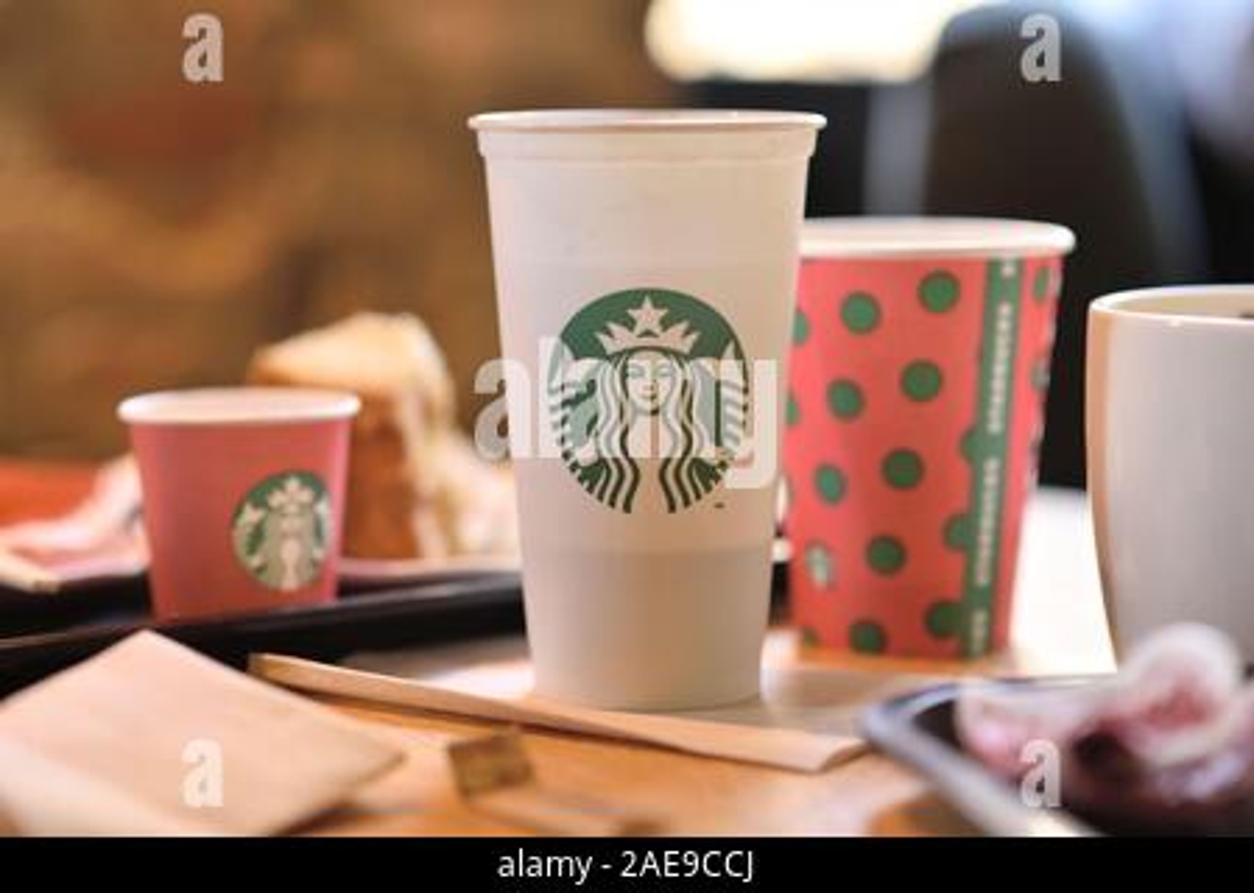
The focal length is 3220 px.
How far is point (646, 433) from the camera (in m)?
0.83
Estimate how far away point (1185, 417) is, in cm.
80.1
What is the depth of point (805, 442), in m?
0.92
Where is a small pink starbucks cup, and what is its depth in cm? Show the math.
Location: (241, 495)
Endpoints: (227, 612), (252, 389)
Size in the image = √((252 - 227)² + (612 - 389)²) = 224 px
Actual size ≈ 6.5 cm
Depth = focal length · actual size / size in the image = 3220 · 6.5 / 224 = 93.4 cm
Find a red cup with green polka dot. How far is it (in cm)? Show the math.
Location: (914, 425)
Endpoints: (886, 654), (942, 219)
Size in the image = √((942 - 886)² + (654 - 219)²) = 439 px
Actual size ≈ 12.4 cm
Depth = focal length · actual size / size in the image = 3220 · 12.4 / 439 = 91.0 cm
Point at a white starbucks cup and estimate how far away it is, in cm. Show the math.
Location: (643, 389)
Endpoints: (643, 115), (649, 707)
Size in the image = √((649 - 643)² + (707 - 115)²) = 592 px
Actual size ≈ 15.3 cm
Depth = focal length · actual size / size in the image = 3220 · 15.3 / 592 = 83.2 cm
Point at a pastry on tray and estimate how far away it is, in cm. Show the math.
Location: (400, 442)
Endpoints: (328, 327), (473, 553)
Size in the image = √((473 - 328)² + (553 - 327)²) = 269 px
Actual size ≈ 8.8 cm
Depth = focal length · actual size / size in the image = 3220 · 8.8 / 269 = 105.3 cm
